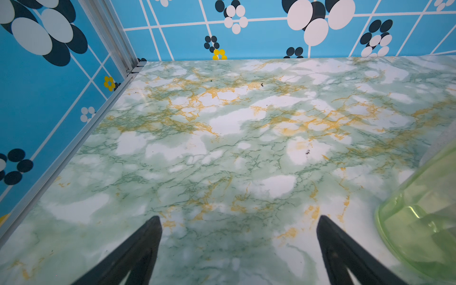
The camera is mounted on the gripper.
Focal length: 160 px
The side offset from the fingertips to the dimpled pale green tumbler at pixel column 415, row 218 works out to 0.142 m to the right.
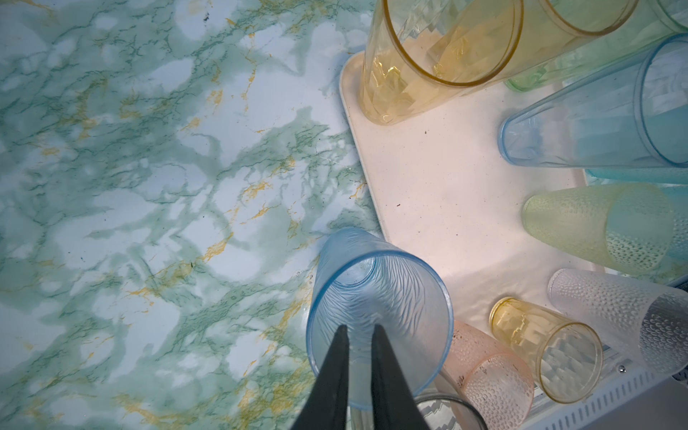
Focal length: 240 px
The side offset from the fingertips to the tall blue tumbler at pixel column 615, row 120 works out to 0.187 m to the right.
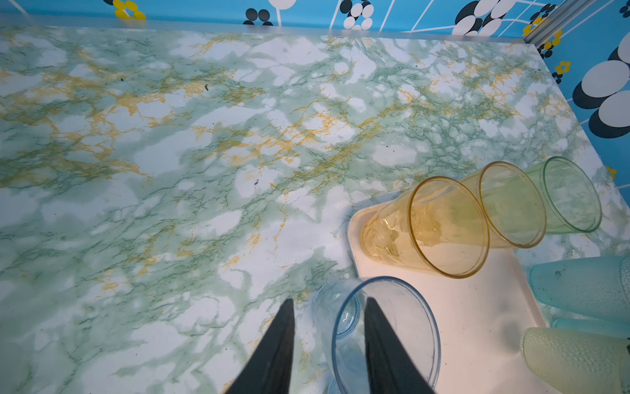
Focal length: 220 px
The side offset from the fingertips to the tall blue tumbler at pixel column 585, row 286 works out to 0.352 m to the right.
